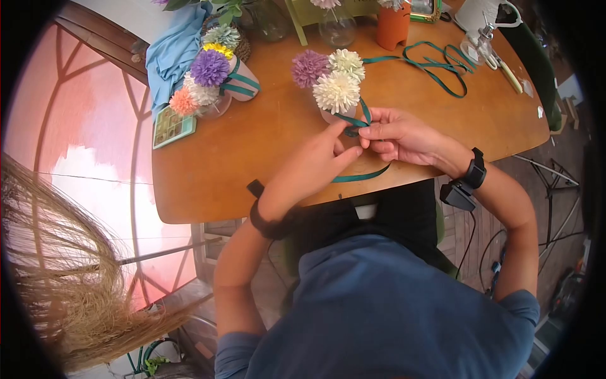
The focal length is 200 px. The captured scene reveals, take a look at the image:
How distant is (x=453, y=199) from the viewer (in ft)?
0.757

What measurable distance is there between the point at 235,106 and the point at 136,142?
2.883ft

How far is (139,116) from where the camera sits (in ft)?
2.611

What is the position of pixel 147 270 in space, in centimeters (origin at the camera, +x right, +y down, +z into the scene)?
(-90.3, 47.2, 82.9)

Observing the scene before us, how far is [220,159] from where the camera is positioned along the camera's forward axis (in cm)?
39.8

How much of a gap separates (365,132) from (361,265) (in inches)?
9.44

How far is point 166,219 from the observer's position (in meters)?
0.449

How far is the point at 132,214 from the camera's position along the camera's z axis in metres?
0.778

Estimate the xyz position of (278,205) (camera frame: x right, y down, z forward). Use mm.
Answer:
(-28, 19, 259)

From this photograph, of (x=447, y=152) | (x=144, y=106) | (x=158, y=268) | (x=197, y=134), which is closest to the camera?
(x=447, y=152)

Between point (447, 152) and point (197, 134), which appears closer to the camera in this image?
point (447, 152)

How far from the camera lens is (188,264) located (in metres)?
1.231

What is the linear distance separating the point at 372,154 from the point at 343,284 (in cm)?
23.0

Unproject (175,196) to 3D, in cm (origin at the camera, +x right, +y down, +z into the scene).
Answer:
(-31.9, 1.4, 42.9)

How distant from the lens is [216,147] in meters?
0.404

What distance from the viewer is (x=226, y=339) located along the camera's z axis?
20.7 cm

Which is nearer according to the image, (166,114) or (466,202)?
(466,202)

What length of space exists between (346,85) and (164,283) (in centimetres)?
140.1

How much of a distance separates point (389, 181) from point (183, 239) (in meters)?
1.445

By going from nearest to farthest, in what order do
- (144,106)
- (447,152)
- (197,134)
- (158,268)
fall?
(447,152), (197,134), (144,106), (158,268)

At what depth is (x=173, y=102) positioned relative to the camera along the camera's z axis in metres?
0.299

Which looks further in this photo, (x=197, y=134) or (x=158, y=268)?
(x=158, y=268)

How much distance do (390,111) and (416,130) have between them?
0.183 ft
